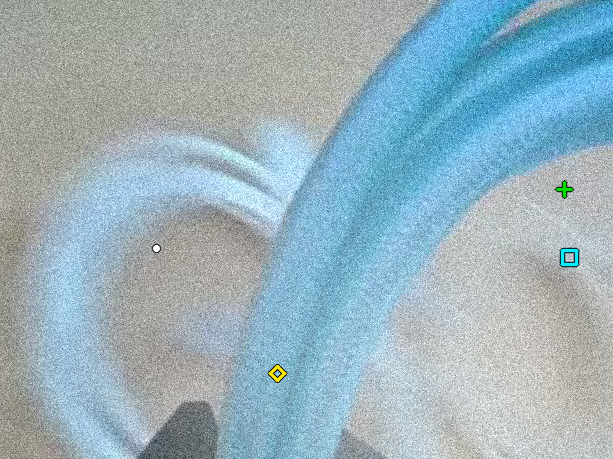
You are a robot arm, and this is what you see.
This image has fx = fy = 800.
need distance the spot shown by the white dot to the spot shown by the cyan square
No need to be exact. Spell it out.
Twenty-five centimetres
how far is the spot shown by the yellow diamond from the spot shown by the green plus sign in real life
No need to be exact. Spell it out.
Forty-three centimetres
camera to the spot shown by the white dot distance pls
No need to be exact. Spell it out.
Thirty-two centimetres
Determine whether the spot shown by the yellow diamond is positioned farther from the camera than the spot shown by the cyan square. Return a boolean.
False
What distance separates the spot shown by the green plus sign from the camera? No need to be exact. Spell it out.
Forty-nine centimetres
